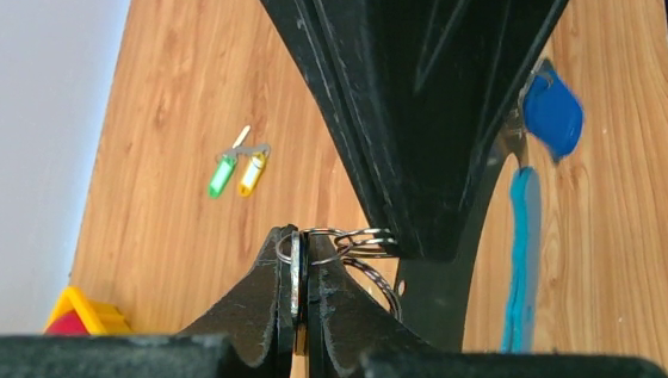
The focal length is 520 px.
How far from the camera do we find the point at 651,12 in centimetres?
34.4

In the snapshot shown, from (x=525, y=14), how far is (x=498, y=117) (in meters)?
0.023

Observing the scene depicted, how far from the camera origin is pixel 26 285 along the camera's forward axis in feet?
2.224

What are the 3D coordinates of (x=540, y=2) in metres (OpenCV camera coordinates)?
(0.043, -0.039, 0.109)

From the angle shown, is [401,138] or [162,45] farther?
[162,45]

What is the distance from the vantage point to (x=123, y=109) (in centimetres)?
73.6

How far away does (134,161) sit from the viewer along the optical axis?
680mm

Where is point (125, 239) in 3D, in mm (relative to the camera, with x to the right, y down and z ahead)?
(-265, 64, 642)

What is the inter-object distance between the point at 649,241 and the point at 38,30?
782 millimetres

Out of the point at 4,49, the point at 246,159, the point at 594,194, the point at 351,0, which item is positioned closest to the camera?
the point at 351,0

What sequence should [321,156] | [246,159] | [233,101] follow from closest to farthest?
[321,156], [246,159], [233,101]

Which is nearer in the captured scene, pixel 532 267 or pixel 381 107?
pixel 381 107

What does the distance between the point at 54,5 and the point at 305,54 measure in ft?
2.601

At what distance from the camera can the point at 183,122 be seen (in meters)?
0.634

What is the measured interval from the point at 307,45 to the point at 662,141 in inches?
11.64

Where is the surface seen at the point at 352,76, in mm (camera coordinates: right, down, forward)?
(3, -21, 98)

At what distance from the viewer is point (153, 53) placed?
2.385ft

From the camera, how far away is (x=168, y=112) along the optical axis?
0.661m

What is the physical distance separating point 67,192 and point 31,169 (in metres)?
0.059

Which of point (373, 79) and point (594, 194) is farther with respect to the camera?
point (594, 194)

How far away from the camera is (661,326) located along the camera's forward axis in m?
0.297

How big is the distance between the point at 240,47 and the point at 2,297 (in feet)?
1.487

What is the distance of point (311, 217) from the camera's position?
1.537 feet
